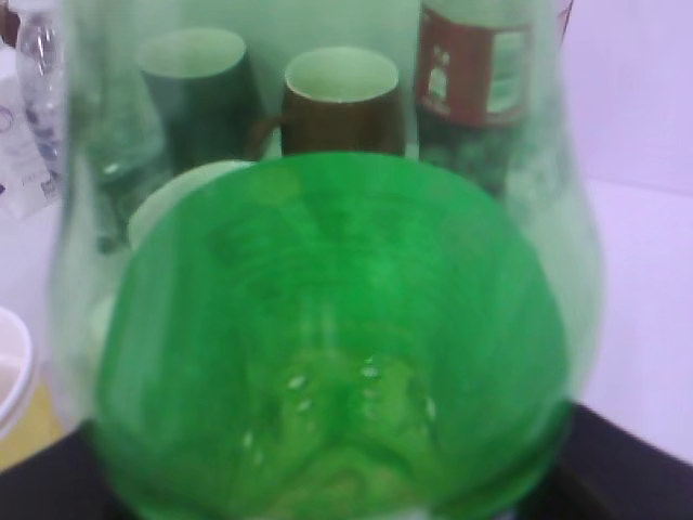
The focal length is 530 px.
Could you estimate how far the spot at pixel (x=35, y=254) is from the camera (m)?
The depth is 0.403 meters.

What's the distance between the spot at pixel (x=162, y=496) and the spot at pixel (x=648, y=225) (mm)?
I get 402 millimeters.

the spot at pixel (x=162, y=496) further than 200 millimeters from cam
No

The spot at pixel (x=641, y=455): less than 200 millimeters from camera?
Yes

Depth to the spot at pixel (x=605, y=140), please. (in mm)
The camera is 412 millimeters from the spot at pixel (x=605, y=140).

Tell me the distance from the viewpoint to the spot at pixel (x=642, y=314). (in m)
Depth: 0.332 meters.

